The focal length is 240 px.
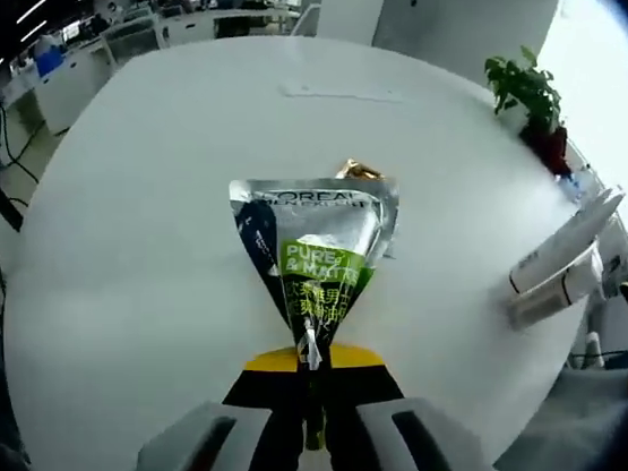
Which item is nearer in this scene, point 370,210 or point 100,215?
point 370,210

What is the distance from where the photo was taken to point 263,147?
0.26 meters

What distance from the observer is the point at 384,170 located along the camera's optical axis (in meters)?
0.28

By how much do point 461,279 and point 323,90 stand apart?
380 mm

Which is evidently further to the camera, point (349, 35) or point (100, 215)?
point (349, 35)

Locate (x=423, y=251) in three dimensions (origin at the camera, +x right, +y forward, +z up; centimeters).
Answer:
(10.9, 22.0, -1.6)

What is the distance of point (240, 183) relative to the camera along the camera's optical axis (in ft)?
0.46

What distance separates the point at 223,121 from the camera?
0.28 meters

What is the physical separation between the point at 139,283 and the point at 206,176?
12.8cm

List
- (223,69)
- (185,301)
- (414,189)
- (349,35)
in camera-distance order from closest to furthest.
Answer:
(185,301) < (414,189) < (223,69) < (349,35)

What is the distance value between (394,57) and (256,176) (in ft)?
3.06

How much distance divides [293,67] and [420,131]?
1.036ft

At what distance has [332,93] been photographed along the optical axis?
14.94 inches

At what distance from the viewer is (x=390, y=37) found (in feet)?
7.62

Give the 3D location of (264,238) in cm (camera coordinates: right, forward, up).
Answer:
(-2.6, 12.2, -0.1)

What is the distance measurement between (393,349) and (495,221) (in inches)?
9.90

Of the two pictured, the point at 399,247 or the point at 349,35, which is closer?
the point at 399,247

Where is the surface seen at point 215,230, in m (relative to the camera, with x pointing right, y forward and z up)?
(-0.085, 0.195, 0.004)

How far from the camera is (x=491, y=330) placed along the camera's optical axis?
18.3cm

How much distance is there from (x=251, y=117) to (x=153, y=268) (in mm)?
239

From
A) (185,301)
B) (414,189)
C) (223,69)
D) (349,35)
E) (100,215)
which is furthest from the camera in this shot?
(349,35)

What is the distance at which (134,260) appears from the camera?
164 millimetres

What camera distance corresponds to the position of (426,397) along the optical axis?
5.67 inches
